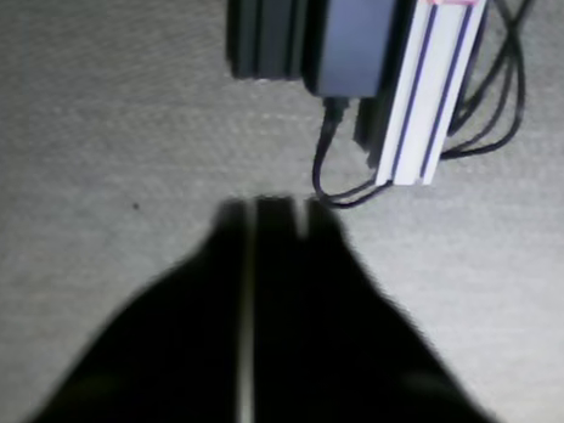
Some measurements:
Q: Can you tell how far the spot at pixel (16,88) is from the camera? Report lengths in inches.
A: 25.5 inches
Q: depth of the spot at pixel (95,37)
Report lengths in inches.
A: 24.7 inches
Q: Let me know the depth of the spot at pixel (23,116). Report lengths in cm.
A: 66.7 centimeters
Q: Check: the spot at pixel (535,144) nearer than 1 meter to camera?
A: yes
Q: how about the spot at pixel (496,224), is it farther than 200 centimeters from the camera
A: no
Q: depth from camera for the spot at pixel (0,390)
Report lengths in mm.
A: 923 millimeters
